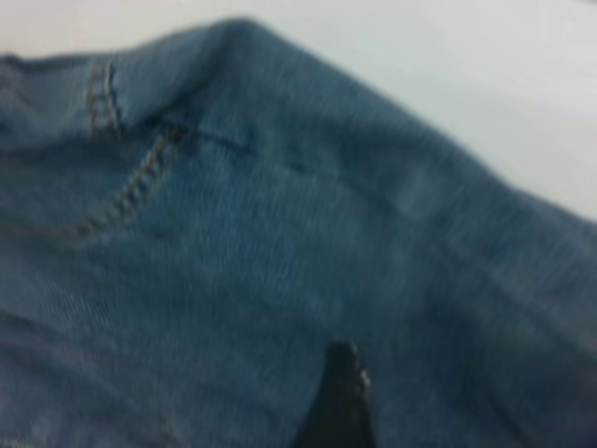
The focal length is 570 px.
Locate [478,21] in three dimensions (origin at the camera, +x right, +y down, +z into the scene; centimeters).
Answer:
(9.6, -10.8, 29.6)

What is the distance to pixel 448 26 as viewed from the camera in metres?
0.297

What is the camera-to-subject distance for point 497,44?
0.286m

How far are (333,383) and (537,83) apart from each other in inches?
8.71

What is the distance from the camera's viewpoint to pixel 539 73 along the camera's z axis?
27.4 centimetres

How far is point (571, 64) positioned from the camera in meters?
0.275

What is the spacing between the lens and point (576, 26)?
0.288m

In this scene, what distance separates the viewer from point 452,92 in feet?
0.899

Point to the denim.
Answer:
(280, 243)

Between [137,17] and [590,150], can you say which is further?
[137,17]

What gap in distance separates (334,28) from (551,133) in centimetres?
12.3

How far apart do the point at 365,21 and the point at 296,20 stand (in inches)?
1.46

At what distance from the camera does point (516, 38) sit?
0.287 metres

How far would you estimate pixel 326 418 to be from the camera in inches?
3.63

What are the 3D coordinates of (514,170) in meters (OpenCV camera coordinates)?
(0.096, -0.026, 0.249)

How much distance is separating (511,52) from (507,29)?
0.66 inches
